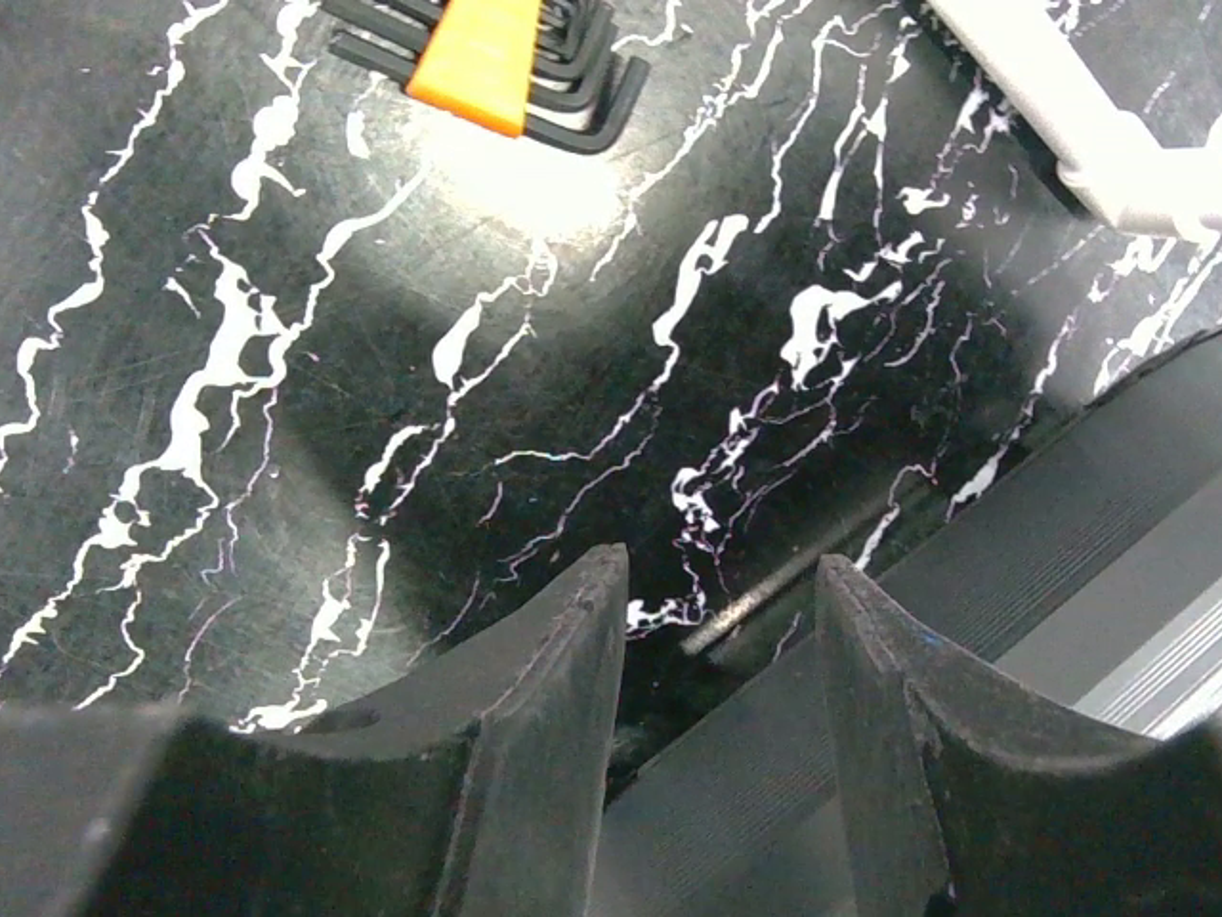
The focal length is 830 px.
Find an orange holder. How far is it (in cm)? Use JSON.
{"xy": [489, 60], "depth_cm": 22.2}
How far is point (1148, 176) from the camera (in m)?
0.309
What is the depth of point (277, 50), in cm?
20.9
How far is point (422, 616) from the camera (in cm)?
28.6
